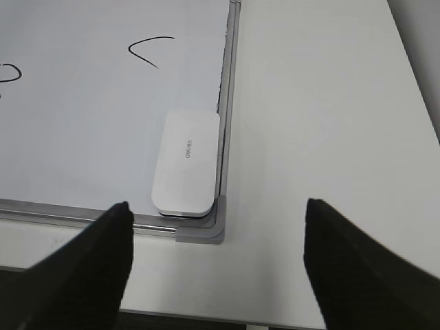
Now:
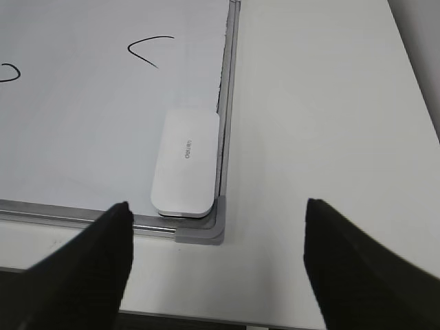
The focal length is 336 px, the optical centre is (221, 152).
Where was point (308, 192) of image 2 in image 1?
[308, 192]
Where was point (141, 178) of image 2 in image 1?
[142, 178]
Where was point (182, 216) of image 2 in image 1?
[182, 215]
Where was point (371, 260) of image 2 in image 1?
on the gripper
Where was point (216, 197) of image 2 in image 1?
[217, 197]
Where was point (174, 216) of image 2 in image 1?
[175, 216]
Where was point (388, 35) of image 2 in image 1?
[388, 36]
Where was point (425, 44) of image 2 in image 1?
[424, 45]
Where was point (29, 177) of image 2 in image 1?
[30, 177]
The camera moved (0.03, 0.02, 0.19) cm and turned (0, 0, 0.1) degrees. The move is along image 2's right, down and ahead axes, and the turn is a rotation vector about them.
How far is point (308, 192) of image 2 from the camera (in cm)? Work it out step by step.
In image 1: (308, 192)
Lens distortion: small
Corrected for the turn = (308, 192) rotated by (0, 0, -0.1) degrees = (308, 192)
Disparity in x = 308 − 308 = 0 px, too small to triangulate
Depth by eye ≈ 37.2 cm
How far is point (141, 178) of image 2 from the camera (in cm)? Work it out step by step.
In image 1: (142, 178)
Lens distortion: small
Corrected for the turn = (142, 178) rotated by (0, 0, -0.1) degrees = (142, 178)
Disparity in x = 142 − 141 = 1 px, too small to triangulate
Depth by eye ≈ 35.6 cm
